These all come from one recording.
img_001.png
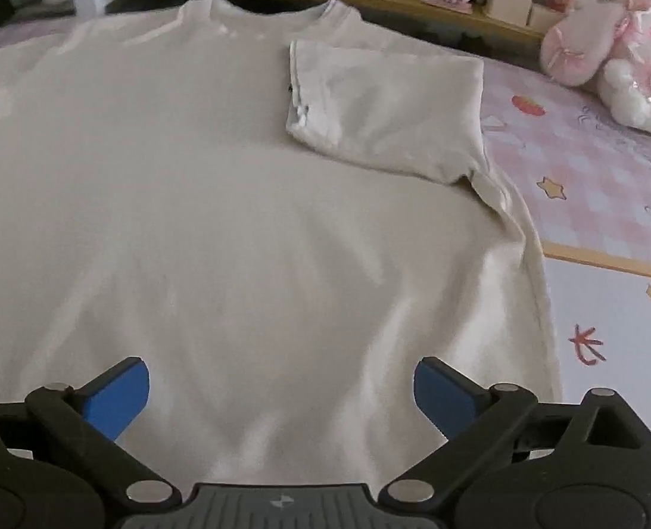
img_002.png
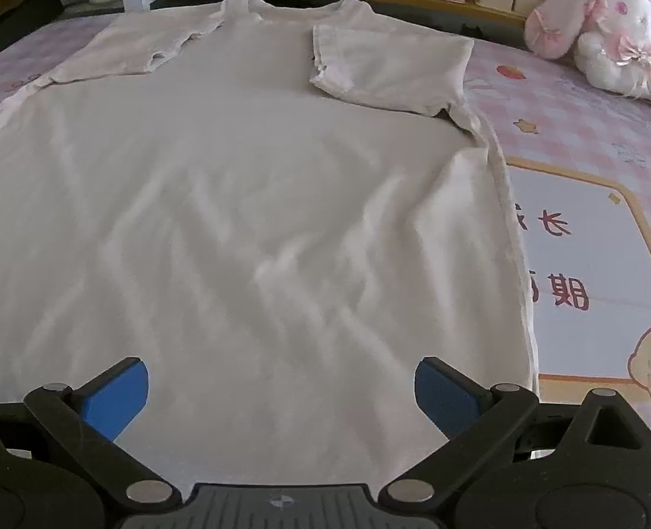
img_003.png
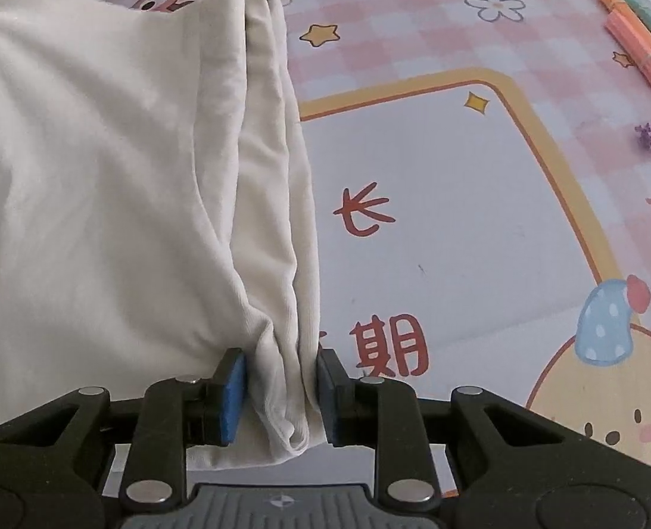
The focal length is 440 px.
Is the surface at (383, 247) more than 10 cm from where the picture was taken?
Yes

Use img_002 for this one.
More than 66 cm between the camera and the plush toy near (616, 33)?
No

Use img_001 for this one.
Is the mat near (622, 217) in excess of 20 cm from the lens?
Yes

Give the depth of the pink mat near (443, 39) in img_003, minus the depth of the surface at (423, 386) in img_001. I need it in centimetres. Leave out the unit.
12.3

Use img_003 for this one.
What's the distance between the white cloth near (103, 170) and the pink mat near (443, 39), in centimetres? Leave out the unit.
21.1

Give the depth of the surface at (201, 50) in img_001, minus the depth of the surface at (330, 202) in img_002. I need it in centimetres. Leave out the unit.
11.0

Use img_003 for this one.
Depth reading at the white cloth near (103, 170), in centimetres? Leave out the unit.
18.2

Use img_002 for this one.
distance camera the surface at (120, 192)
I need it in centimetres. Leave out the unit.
28.1

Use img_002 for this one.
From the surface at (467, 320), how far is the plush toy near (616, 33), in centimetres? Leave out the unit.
49.5

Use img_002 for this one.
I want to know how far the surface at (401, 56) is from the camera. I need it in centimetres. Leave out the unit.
44.6

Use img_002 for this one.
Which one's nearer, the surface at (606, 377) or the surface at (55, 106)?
surface at (606, 377)

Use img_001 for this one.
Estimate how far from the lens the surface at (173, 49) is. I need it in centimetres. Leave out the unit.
39.3

